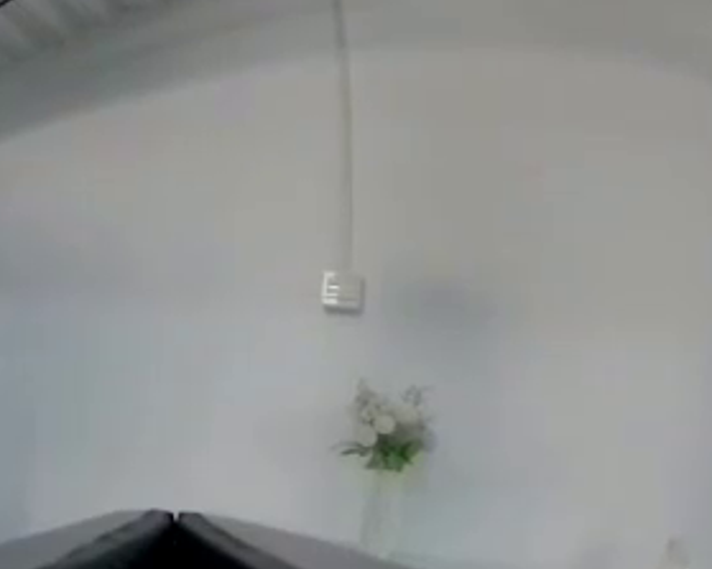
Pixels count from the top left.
the spot at pixel [287, 353] distance from viewpoint: 901 mm
farther item, the spot at pixel [294, 67] vs the spot at pixel [304, 355]: the spot at pixel [294, 67]
depth of the spot at pixel [460, 215]: 964 mm
the spot at pixel [133, 302] / the spot at pixel [294, 67] distance: 853 mm
